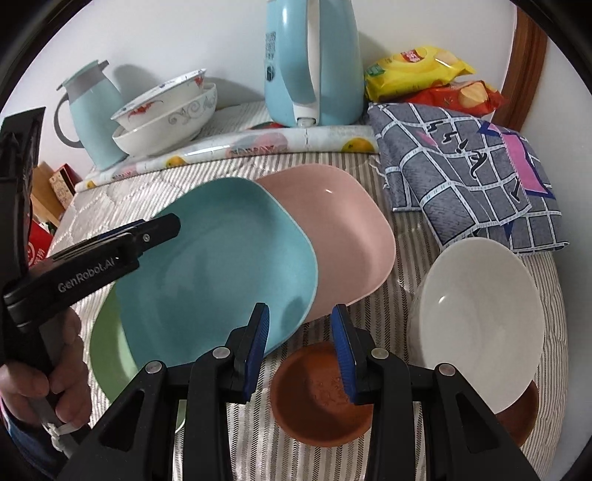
Q1. What's the depth to the spot at pixel (210, 135)? Give it in metres. Digits only.
A1. 0.316

Q2. what is distance of the spot at pixel (355, 272) to the camera
Give it in metres. Digits only.
A2. 0.188

Q3. Report the depth value at the spot at pixel (306, 165). Give it in metres. Digits only.
A3. 0.212

Q4. Determine whether the spot at pixel (272, 211) or the spot at pixel (120, 177) is closer to the camera.
A4. spot at pixel (272, 211)

Q5. Could you estimate how far the spot at pixel (194, 148) is from the camera? Give it in metres. Digits only.
A5. 0.263

Q6. Camera-to-spot at pixel (281, 232) range? Give it in metres. Digits only.
A6. 0.150

